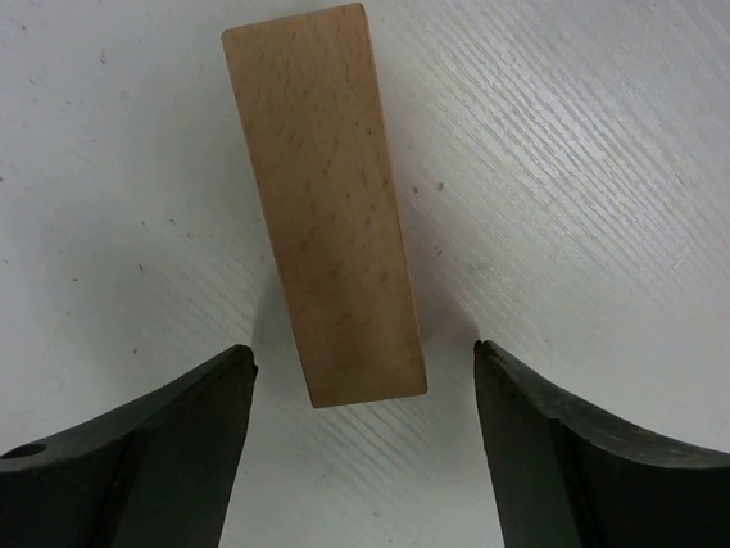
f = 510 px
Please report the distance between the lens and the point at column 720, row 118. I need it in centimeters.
Around 13 cm.
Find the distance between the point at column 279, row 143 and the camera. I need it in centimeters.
I'd estimate 11 cm.
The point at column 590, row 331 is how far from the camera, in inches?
I'd say 6 in.
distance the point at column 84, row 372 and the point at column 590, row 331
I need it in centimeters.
approx 16 cm
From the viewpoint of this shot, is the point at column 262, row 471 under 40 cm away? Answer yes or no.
Yes
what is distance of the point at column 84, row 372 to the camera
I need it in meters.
Maybe 0.16 m.
